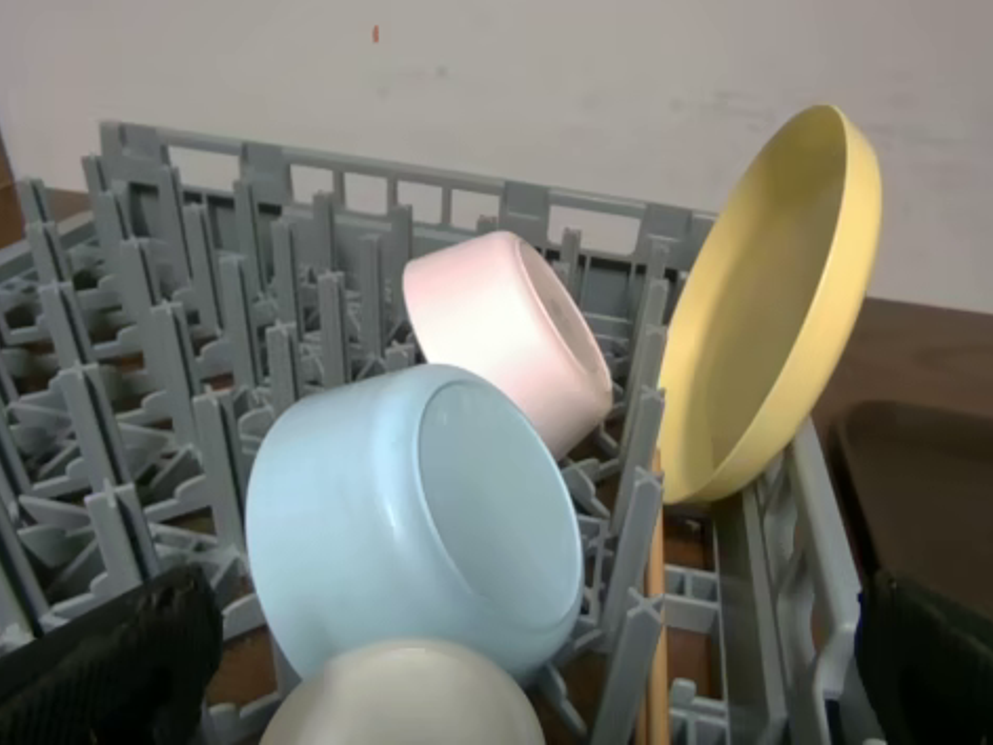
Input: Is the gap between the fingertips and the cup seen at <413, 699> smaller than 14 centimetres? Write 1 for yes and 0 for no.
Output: 1
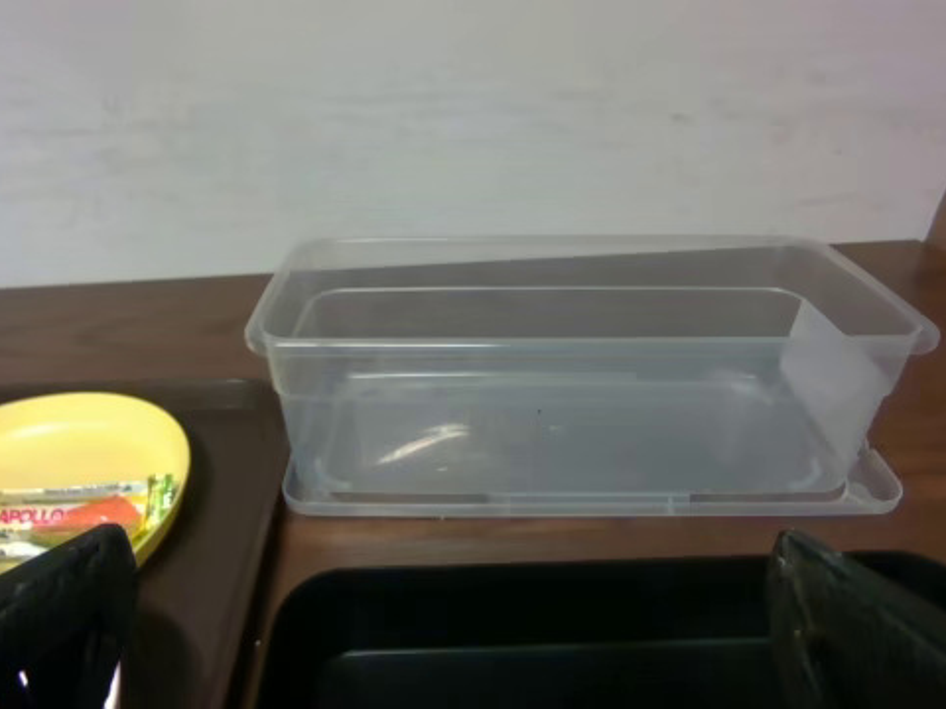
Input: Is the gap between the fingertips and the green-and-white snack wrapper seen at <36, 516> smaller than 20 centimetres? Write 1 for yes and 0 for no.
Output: 0
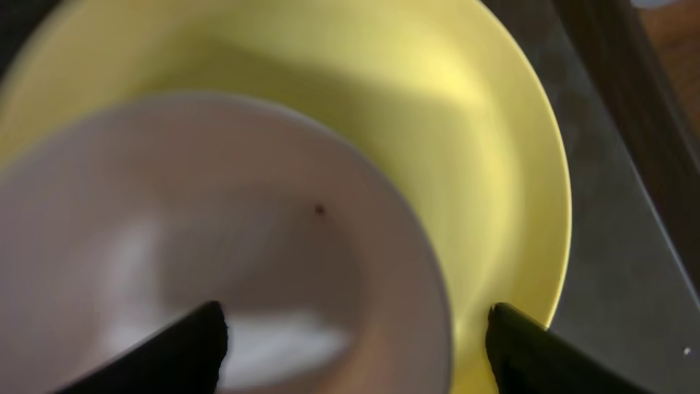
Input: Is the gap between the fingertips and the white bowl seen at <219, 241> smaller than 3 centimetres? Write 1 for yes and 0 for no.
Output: 0
